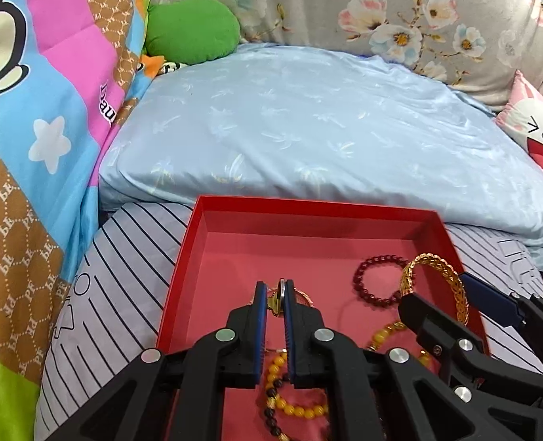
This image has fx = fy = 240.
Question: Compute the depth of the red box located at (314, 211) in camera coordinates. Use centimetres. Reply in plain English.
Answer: The z-distance from the camera to the red box located at (314, 211) is 22 centimetres.

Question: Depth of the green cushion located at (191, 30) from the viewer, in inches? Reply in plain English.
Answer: The green cushion located at (191, 30) is at a depth of 22 inches.

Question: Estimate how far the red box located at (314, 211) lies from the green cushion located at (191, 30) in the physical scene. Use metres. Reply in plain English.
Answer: The green cushion located at (191, 30) and the red box located at (314, 211) sit about 0.73 metres from each other.

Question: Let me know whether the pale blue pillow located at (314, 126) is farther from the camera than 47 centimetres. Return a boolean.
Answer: false

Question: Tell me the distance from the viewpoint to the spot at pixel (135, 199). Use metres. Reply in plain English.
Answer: Measured from the camera, the spot at pixel (135, 199) is 0.27 metres away.

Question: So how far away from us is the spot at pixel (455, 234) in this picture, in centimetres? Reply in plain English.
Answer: The estimated depth of the spot at pixel (455, 234) from the camera is 25 centimetres.

